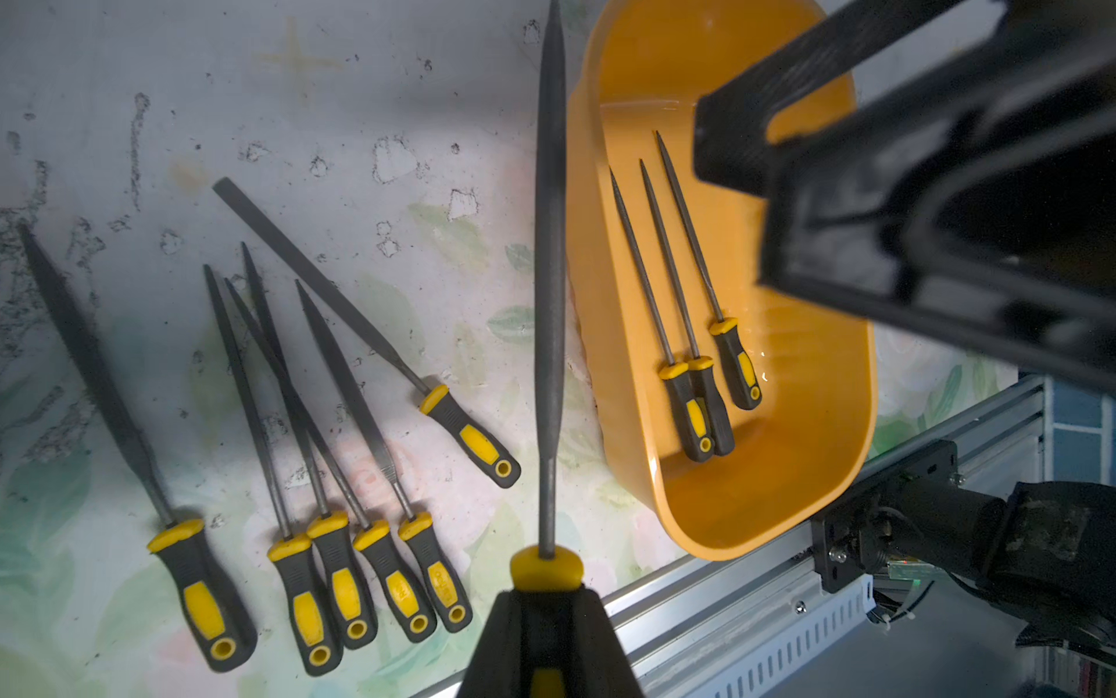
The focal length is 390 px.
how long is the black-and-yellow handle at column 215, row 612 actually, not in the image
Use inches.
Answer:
It comes to about 2.4 in.
